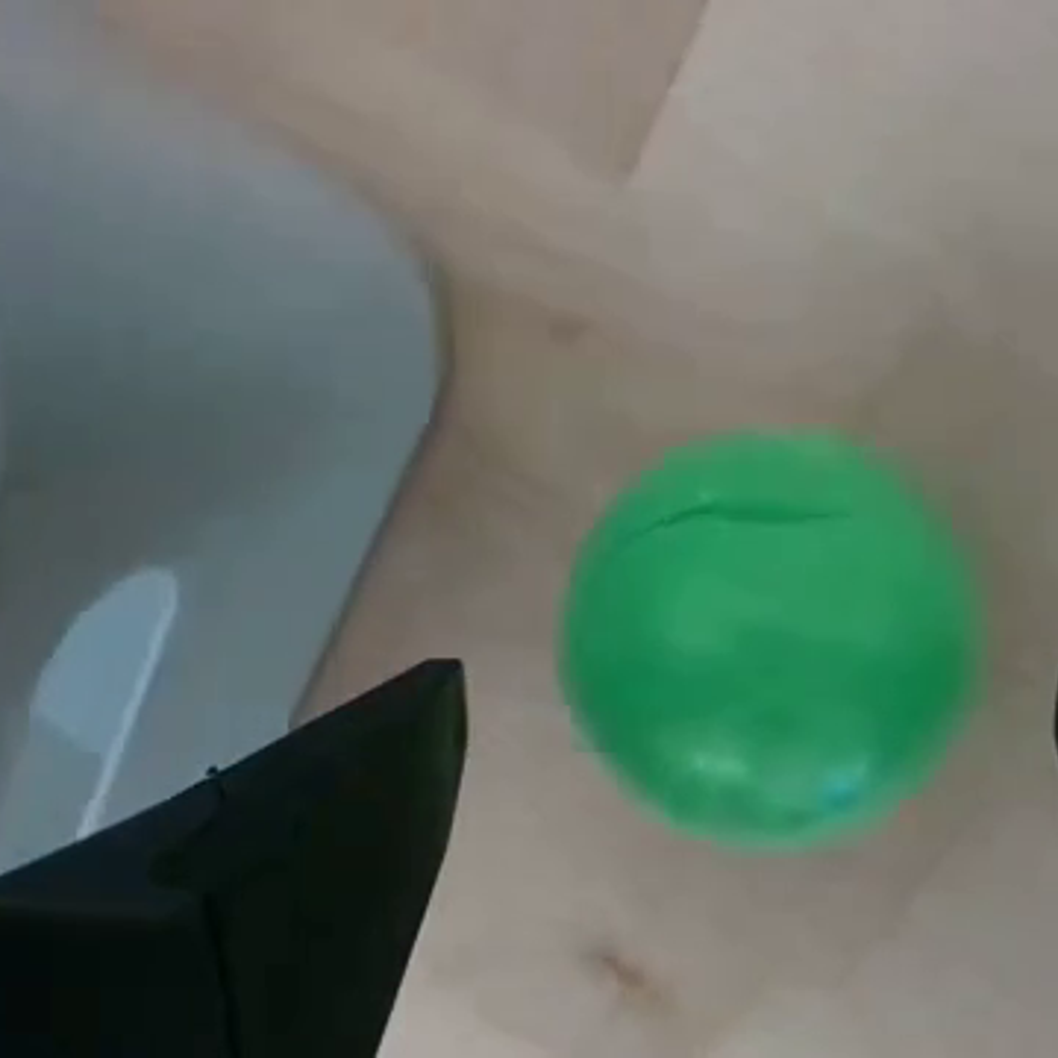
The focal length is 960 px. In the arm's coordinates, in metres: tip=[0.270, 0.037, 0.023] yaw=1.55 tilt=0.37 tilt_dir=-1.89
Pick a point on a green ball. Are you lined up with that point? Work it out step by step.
Green ball: at (771, 601)
Going straight down, the gripper lands at: (761, 696)
Offset right in the image ≈ 0.002 m
Offset up in the image ≈ 0.013 m
Image right, in the arm's axes = (cos(yaw), sin(yaw)) = (cos(1.55), sin(1.55)) = (0.021, 1.000)
Image up, in the arm's axes = (-sin(yaw), cos(yaw)) = (-1.000, 0.021)
Move = offset right · image right + offset up · image up = 0.002 · (0.021, 1.000) + 0.013 · (-1.000, 0.021) = (-0.013, 0.002) m
Goal = tip + move = (0.270, 0.037) + (-0.013, 0.002) = (0.257, 0.039) m
Length of the move = √((-0.013)² + 0.002²) = 0.013 m
Lined up (within 0.02 m)? 0.013 < 0.02, so yes
